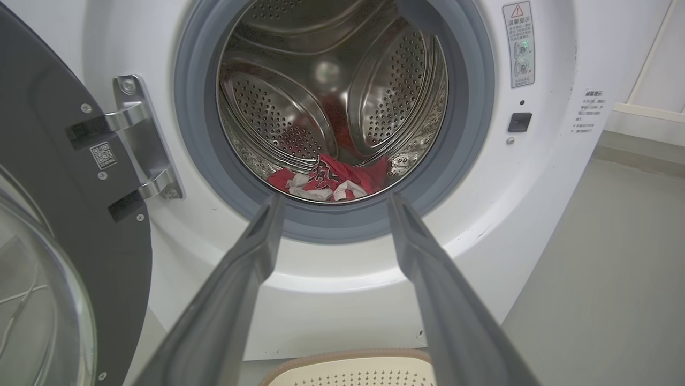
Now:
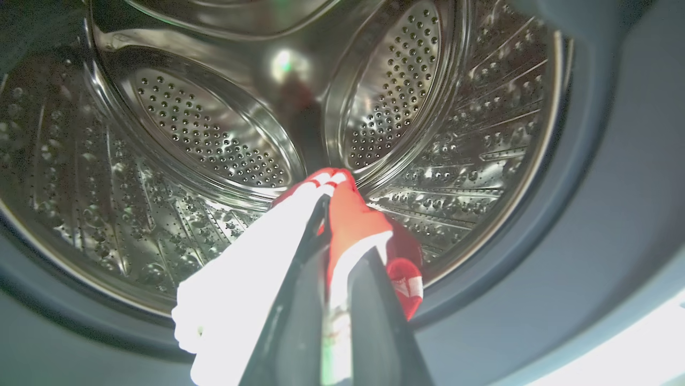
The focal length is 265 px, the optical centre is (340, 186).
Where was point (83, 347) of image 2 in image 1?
[235, 172]
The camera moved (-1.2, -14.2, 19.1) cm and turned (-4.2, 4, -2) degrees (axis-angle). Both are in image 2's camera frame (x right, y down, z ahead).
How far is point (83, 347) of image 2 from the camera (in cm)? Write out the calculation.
In image 1: (235, 172)
Lens distortion: too large to triangulate
Estimated depth ~ 14.5 cm
